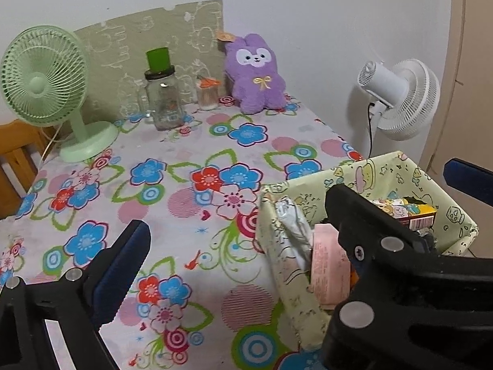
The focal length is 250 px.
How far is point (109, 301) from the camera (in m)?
0.069
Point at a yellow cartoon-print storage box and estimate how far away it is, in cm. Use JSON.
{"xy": [390, 174], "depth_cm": 28.9}
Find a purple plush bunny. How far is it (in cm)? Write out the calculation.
Pixel: (251, 66)
Edges: (233, 80), (277, 68)
Apparent size = √((277 − 233)² + (80 − 68)²) = 46 px
Real size ≈ 11.7 cm
Depth = focal length × real size / apparent size = 250 × 11.7 / 46 = 63.6 cm
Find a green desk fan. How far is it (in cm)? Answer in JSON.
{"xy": [42, 71], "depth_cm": 32.8}
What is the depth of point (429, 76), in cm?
58.7
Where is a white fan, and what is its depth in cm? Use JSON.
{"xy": [404, 90], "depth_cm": 65.9}
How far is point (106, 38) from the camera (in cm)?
53.0
